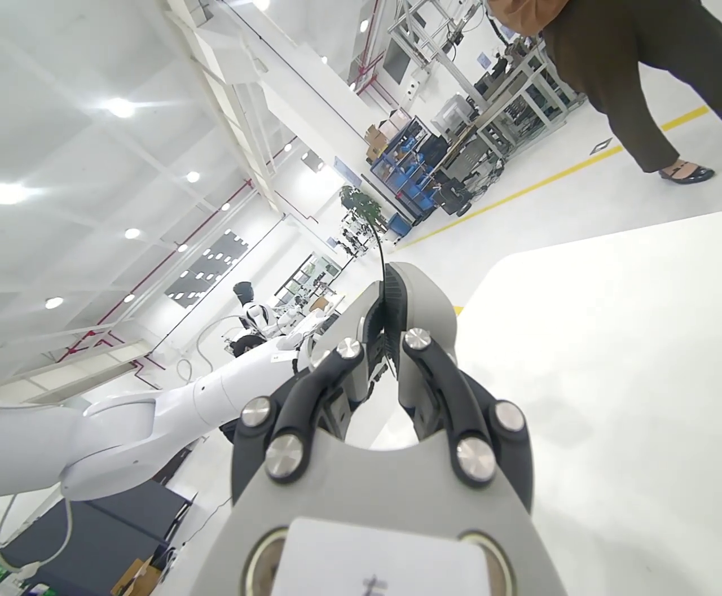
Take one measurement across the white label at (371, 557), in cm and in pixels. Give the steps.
True size ≈ 3.4 cm
Edge pixels: (281, 557), (484, 557)
Size in pixels = 484 - 281 = 203 px
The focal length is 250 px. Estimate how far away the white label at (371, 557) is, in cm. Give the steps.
Distance = focal length * true size / size in pixels = 250 * 3.4 / 203 = 4.2 cm
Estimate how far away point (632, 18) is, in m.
0.94
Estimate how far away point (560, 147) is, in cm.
253.5
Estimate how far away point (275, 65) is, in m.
4.38
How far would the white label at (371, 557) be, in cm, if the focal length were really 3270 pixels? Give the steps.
Distance = focal length * true size / size in pixels = 3270 * 3.4 / 203 = 54.8 cm
